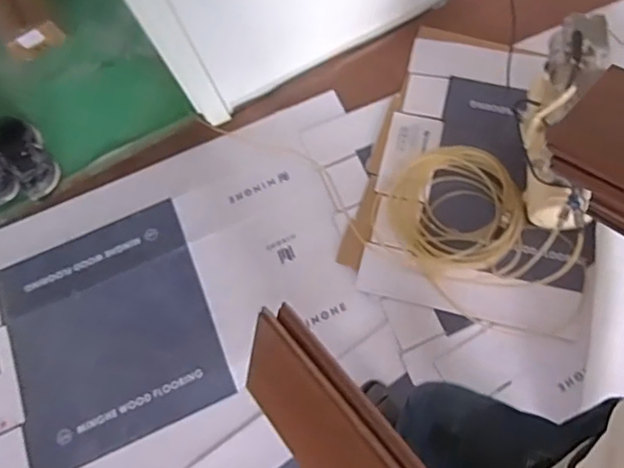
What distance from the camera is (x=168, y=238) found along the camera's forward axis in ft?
5.612

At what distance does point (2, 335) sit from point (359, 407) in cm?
143.1

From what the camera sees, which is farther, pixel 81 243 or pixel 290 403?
pixel 81 243

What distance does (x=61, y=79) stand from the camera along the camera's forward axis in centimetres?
199.7

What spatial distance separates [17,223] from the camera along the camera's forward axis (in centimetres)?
180.8

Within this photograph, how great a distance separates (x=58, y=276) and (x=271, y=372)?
1242 mm

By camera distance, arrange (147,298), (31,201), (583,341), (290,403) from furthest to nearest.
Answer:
(31,201) > (147,298) > (583,341) > (290,403)

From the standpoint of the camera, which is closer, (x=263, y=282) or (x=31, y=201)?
(x=263, y=282)

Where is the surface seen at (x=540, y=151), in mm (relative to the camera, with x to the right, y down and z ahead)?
(625, -224, 1486)

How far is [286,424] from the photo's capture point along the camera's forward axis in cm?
69.9

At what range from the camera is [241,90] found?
5.912ft

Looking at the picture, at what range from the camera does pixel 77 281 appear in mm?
1730

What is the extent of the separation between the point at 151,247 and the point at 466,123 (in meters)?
1.018

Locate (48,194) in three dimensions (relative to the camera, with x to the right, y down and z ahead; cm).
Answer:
(-82.3, -13.1, 186.5)

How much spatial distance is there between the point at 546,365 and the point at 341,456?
104.4 cm

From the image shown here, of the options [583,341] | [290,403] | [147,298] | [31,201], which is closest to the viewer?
[290,403]

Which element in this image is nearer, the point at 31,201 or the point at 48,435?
the point at 48,435

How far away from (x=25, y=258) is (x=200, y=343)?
610mm

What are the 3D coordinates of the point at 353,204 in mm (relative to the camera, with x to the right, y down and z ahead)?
(123, -89, 1647)

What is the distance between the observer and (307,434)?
0.667 metres

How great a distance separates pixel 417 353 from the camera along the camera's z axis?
4.947 ft

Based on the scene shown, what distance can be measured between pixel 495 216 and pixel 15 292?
140.2cm

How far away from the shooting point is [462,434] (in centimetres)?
71.5
